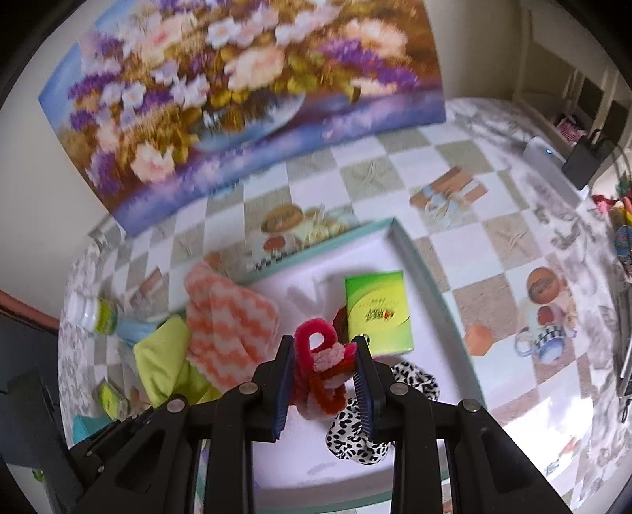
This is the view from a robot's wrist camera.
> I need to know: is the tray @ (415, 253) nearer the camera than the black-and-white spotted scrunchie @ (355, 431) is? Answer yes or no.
No.
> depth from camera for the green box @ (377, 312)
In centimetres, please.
17.3cm.
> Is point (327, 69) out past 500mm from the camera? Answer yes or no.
No.
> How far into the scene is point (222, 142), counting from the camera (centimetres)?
27.7cm.
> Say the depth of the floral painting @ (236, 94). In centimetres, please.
22.9cm.
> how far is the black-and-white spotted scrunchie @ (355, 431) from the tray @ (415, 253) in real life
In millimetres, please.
151mm.
